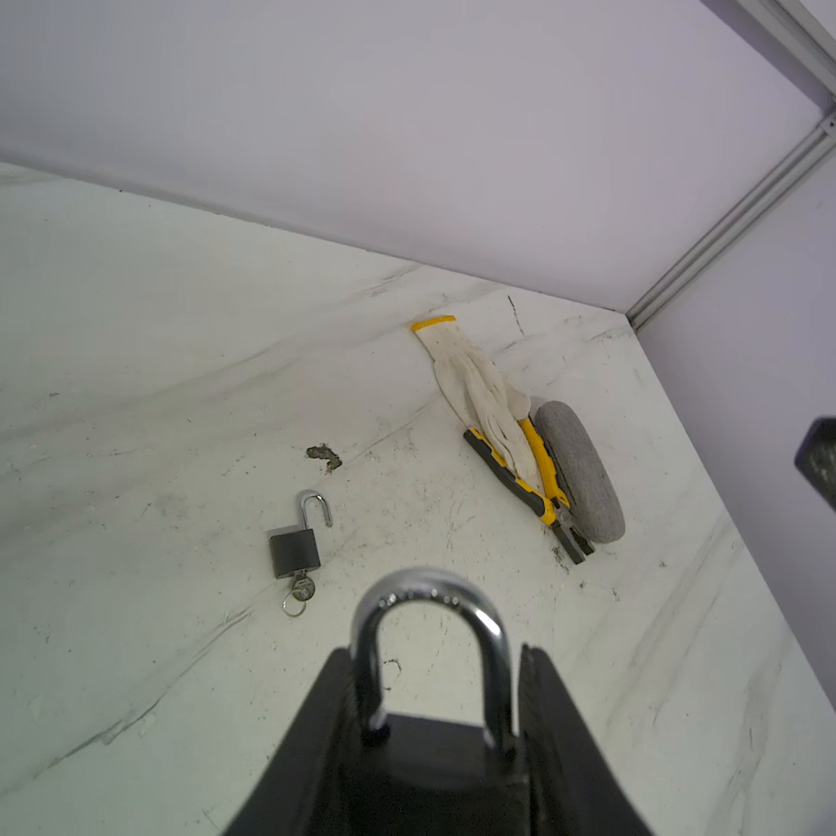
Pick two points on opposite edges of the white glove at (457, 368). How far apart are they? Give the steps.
Real span ≈ 18.6 cm
Opposite edges: (415, 324), (530, 446)
Span in pixels = √((530 - 415)² + (446 - 324)²) = 168 px
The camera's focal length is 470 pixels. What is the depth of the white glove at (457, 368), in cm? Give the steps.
Distance from the camera = focal length × real span / span in pixels = 470 × 18.6 / 168 = 52.0 cm
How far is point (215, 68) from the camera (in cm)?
42.4
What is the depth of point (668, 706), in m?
0.45
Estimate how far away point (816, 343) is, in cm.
65.1
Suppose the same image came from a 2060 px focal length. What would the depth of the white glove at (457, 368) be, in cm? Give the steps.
Distance from the camera = focal length × real span / span in pixels = 2060 × 18.6 / 168 = 228.1 cm
